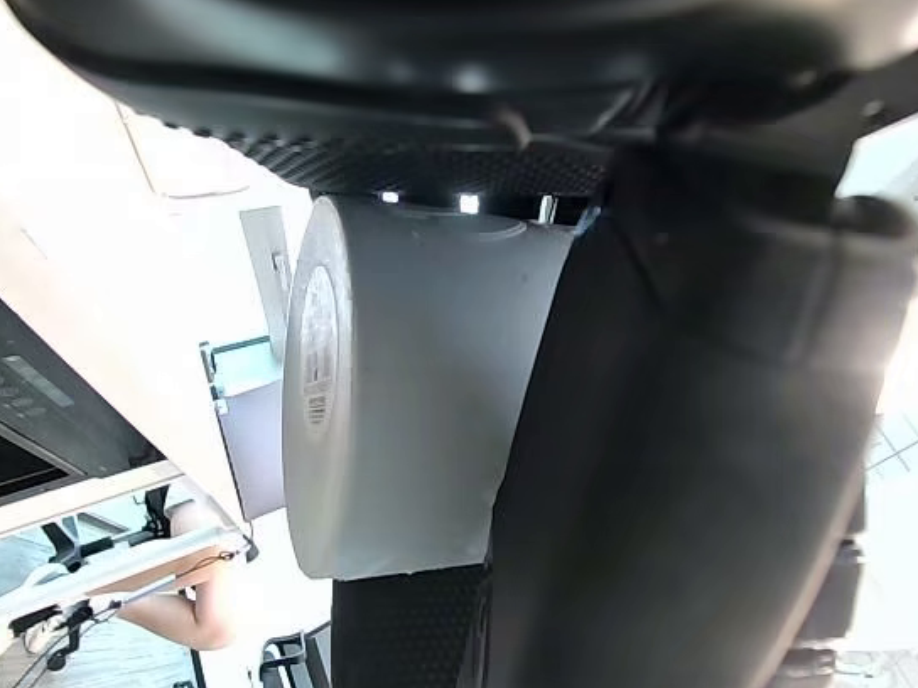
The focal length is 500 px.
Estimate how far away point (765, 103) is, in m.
0.045
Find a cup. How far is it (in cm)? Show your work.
Position in the image: (421, 397)
Opposite edges: (387, 574), (438, 212)
Apparent size = sqrt((438 - 387)^2 + (574 - 212)^2) = 366 px
Actual size: about 5.5 cm
Depth = focal length * actual size / apparent size = 500 * 5.5 / 366 = 7.5 cm
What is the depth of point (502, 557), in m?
0.064
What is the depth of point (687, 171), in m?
0.048
